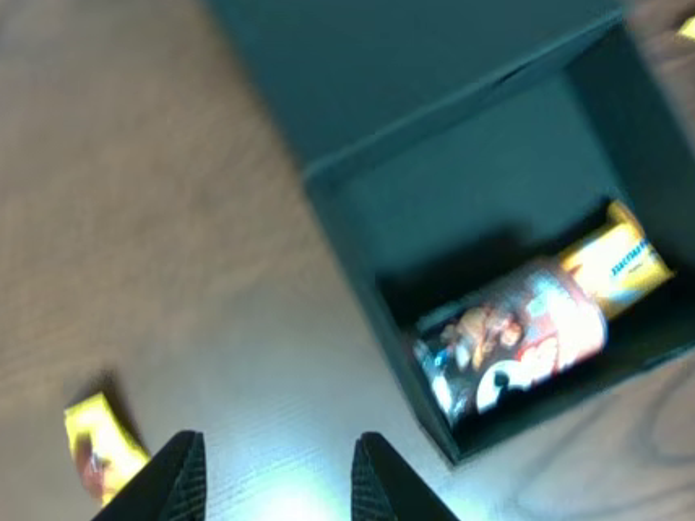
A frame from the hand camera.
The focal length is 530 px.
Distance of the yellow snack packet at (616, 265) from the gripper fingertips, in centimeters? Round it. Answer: roughly 33 centimetres
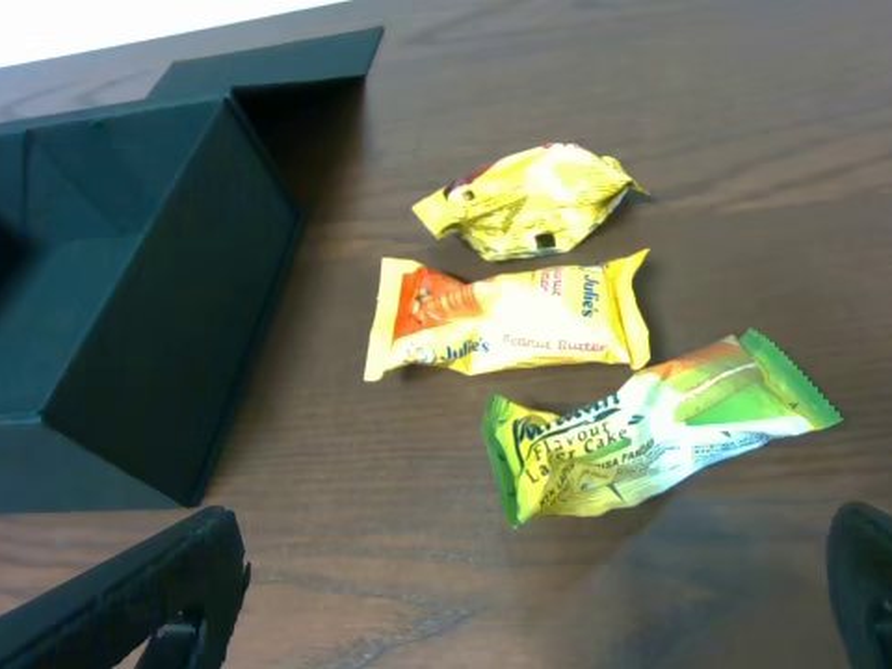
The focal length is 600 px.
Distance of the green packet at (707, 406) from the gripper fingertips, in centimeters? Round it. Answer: roughly 13 centimetres
